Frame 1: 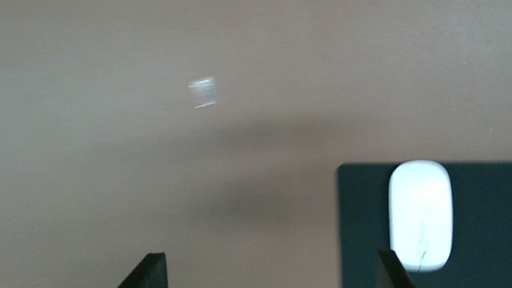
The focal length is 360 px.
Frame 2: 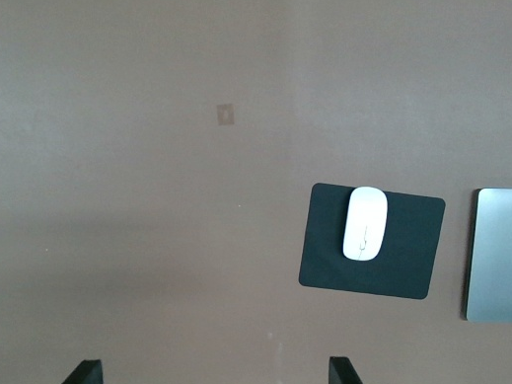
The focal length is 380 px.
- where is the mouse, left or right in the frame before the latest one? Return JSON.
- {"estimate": "right"}
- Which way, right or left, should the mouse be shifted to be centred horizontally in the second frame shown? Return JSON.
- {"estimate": "left"}
